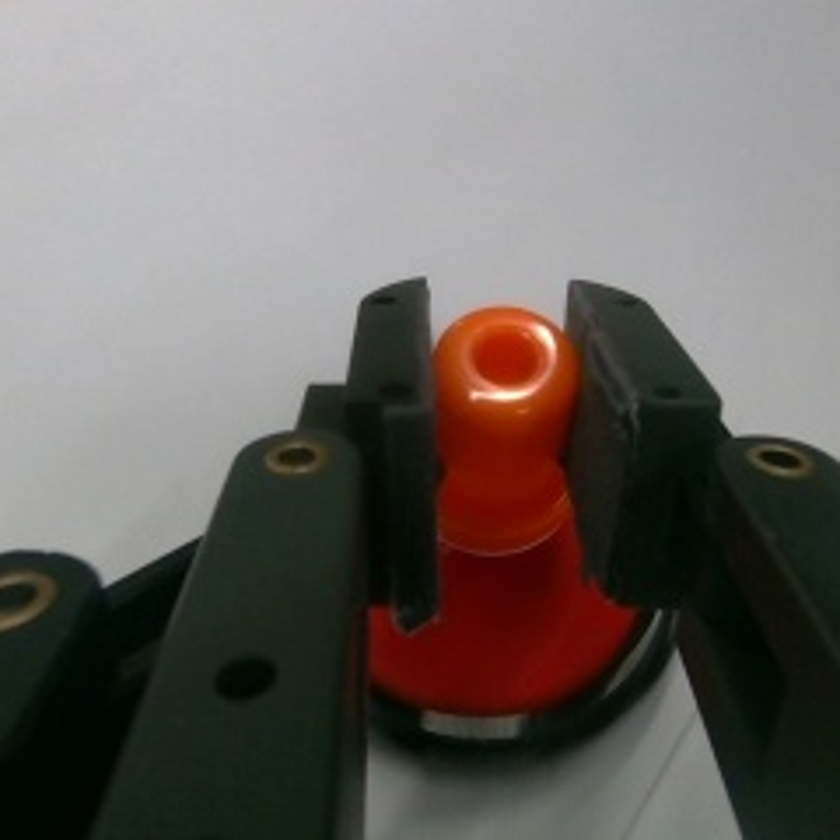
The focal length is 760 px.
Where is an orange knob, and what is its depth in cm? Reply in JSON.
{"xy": [502, 355], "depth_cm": 9.9}
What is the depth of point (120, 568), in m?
0.131
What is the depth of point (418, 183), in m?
0.196
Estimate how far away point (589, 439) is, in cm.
9.3
